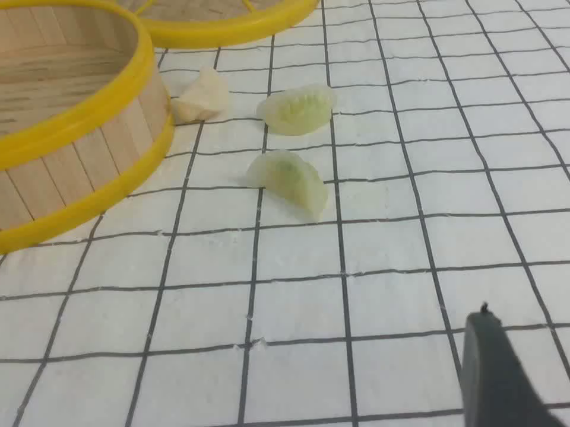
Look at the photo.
Question: Check whether the distance from the camera to the point at x=439, y=59 is below 27 cm.
Answer: No.

Question: The point at x=439, y=59 is how far from the point at x=182, y=397?
Answer: 34.9 cm.

Question: Need depth of the point at x=255, y=185 from the camera.
Answer: 35.0 cm.

Question: Which of the point at x=322, y=143 and the point at x=18, y=379 is the camera farther from?
Answer: The point at x=322, y=143.

Question: What depth would a depth sensor at the camera report for the point at x=34, y=137?
Answer: 29.9 cm.

Question: The point at x=221, y=123: more than 20 cm from the lens or not?
Answer: Yes.

Question: What's the camera's distance to the point at x=182, y=397?
Answer: 24.3 cm.

